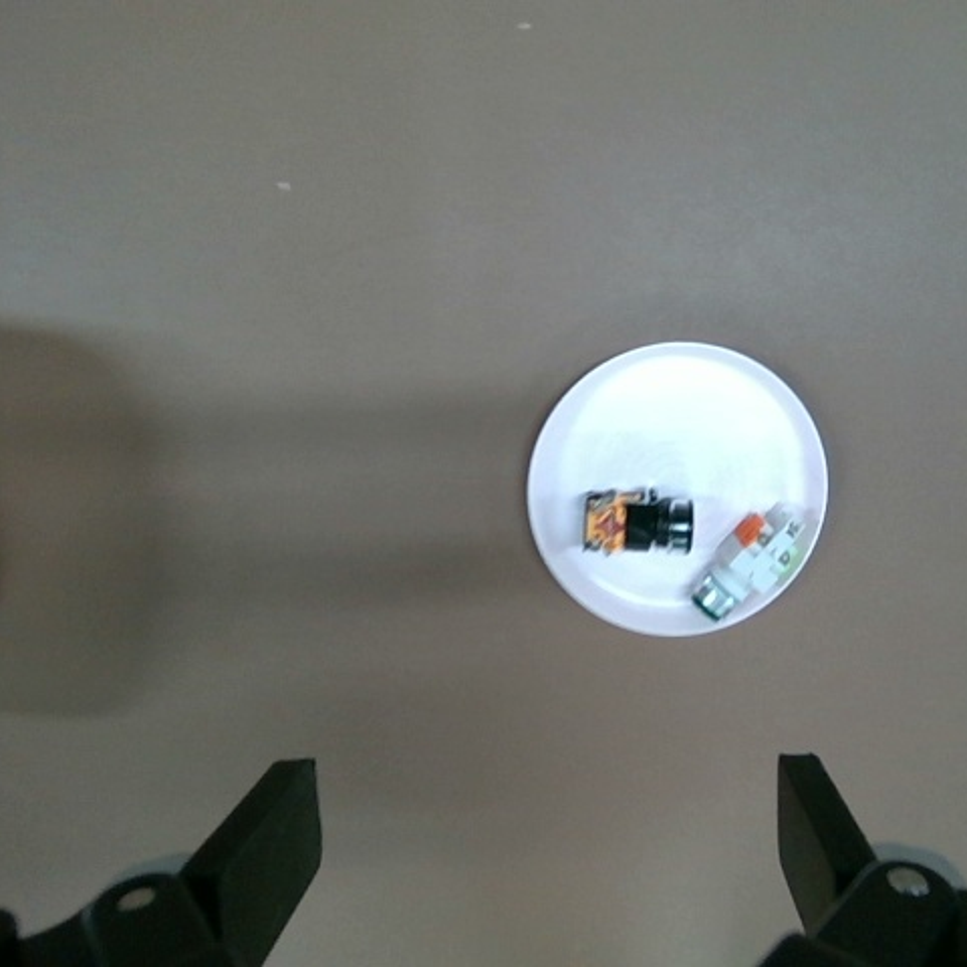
Query: Where does the round white plate at (689, 422) sit relative to the end effector, in its frame, along all three axes?
Result: right 0.071 metres / up 0.062 metres / forward 0.333 metres
